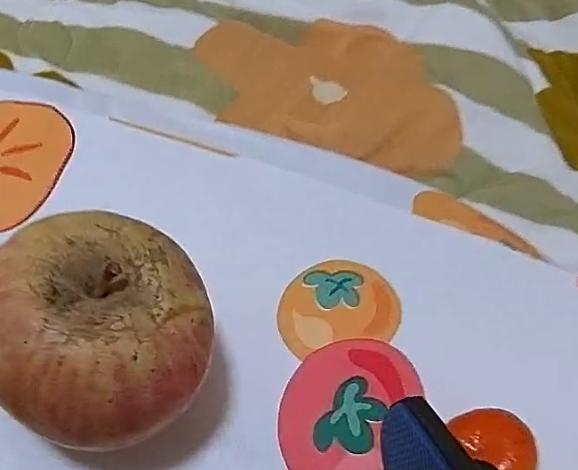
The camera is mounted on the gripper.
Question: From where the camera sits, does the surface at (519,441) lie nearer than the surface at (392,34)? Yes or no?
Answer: Yes.

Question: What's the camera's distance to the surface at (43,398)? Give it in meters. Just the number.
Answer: 0.119

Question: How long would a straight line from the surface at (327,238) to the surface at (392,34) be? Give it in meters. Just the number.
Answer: 0.443

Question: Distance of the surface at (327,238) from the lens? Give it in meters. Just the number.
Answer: 0.225

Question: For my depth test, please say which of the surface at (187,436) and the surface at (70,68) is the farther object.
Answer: surface at (70,68)

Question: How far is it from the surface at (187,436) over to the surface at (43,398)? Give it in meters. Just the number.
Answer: 0.064

